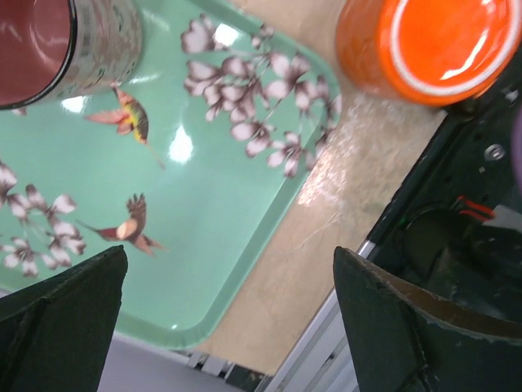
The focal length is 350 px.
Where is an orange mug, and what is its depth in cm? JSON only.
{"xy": [426, 49], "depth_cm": 19.3}
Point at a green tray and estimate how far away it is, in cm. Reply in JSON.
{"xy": [11, 175], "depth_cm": 29.9}
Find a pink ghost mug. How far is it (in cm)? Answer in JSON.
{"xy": [6, 53], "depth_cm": 22.3}
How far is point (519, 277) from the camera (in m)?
0.193
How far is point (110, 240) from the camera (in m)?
0.326
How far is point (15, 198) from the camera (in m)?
0.307
